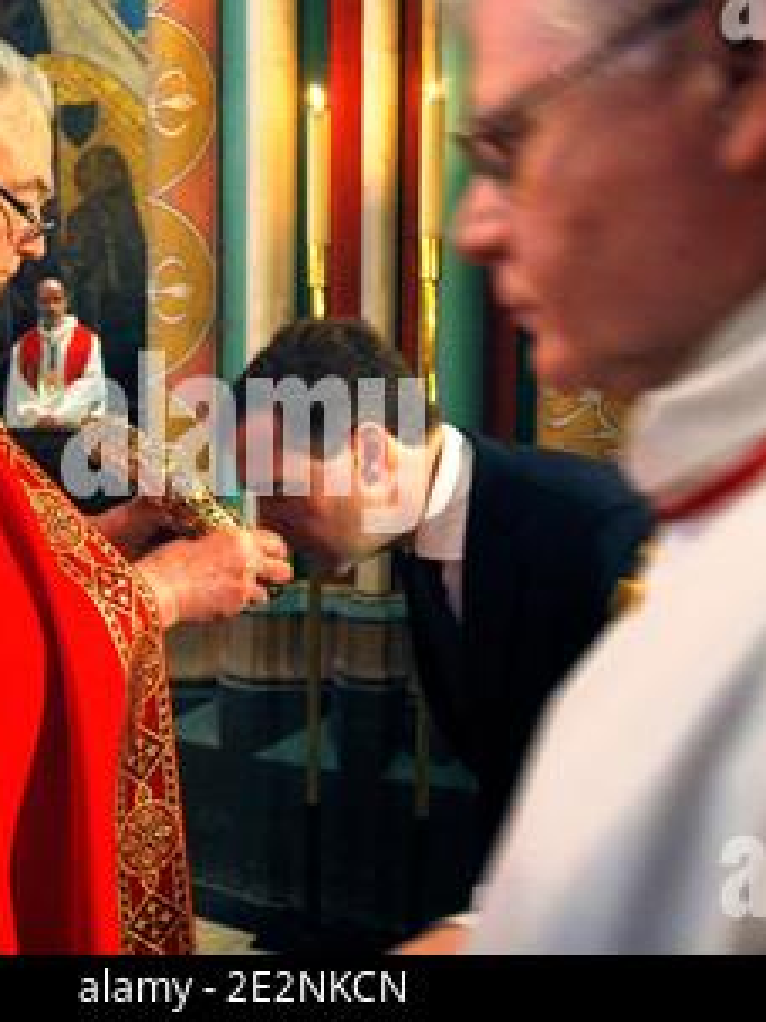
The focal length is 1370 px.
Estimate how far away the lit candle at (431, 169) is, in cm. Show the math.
Endpoints: (435, 78), (431, 243)
True size ≈ 25.7 cm
Size in pixels = sqrt((435 - 431)^2 + (243 - 78)^2) = 165 px
Distance from the camera = focal length * true size / size in pixels = 1370 * 25.7 / 165 = 213.4 cm
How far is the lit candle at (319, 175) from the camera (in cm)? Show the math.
Endpoints: (317, 82), (319, 243)
True size ≈ 25.9 cm
Size in pixels = sqrt((319 - 317)^2 + (243 - 82)^2) = 161 px
Distance from the camera = focal length * true size / size in pixels = 1370 * 25.9 / 161 = 220.4 cm
